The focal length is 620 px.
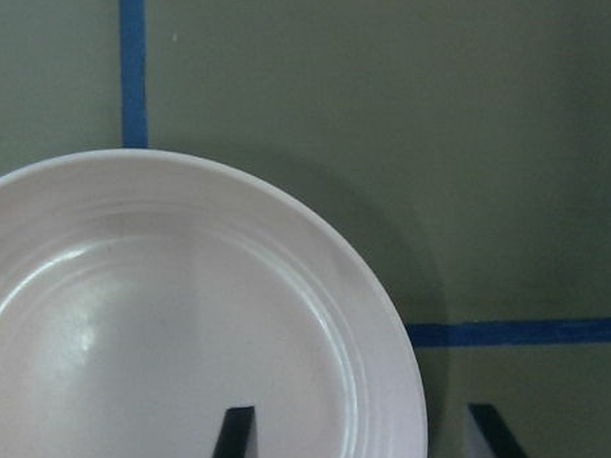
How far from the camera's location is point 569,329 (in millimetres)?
251

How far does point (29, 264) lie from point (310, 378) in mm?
114

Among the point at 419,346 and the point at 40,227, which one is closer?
the point at 40,227

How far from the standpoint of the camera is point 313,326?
0.24 meters

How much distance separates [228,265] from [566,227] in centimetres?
13.5

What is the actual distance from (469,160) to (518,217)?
0.100 ft

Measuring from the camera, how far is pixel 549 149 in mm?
245

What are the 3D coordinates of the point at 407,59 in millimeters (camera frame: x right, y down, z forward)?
(40, -66, 241)

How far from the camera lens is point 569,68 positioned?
24.2cm

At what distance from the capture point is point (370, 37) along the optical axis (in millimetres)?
240

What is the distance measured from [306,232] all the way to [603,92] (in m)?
0.13

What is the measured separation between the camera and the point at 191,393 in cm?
24.6

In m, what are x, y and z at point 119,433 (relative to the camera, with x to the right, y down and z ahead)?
(-0.073, 0.080, 0.247)

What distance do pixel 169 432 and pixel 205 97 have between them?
13.2cm

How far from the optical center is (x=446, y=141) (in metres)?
0.24

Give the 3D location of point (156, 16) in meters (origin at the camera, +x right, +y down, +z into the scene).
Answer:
(-0.057, -0.082, 0.239)

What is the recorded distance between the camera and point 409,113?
24.3cm

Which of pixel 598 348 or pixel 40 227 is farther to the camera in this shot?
pixel 598 348

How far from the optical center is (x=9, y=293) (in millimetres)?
235

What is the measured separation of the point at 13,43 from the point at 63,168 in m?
0.07
